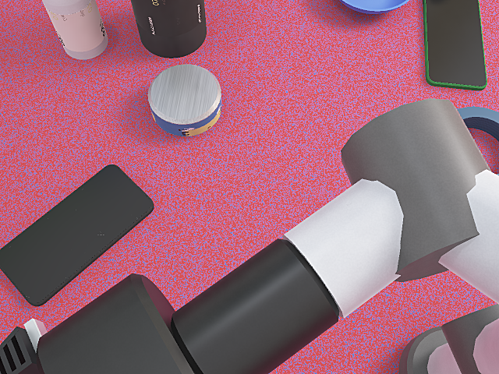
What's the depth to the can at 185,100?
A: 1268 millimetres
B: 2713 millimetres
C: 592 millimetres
C
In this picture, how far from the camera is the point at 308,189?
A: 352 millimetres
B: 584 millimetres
B
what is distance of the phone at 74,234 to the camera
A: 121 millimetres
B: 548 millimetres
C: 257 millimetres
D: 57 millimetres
B
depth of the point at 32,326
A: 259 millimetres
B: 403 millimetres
A
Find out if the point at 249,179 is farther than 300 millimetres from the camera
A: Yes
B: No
A
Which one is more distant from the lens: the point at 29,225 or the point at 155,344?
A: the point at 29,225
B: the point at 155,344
A
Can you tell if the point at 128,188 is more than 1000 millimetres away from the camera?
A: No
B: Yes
A
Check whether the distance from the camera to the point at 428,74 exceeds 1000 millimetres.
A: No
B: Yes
A
